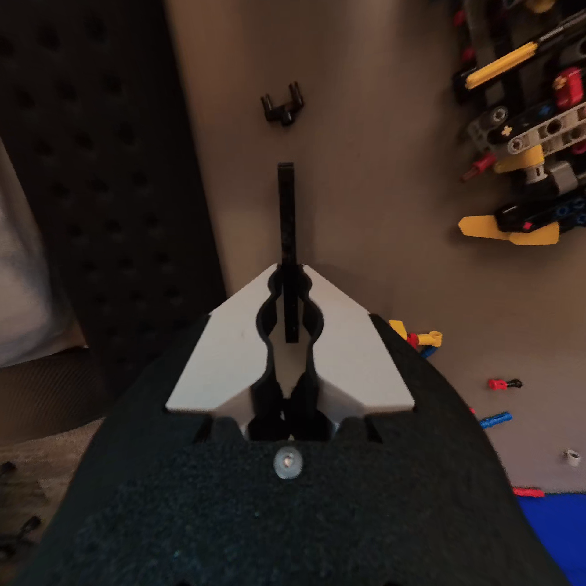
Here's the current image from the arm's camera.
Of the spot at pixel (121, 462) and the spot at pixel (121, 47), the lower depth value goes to the spot at pixel (121, 462).
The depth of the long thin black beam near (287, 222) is 0.13 metres.
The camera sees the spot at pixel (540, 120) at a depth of 0.11 metres.
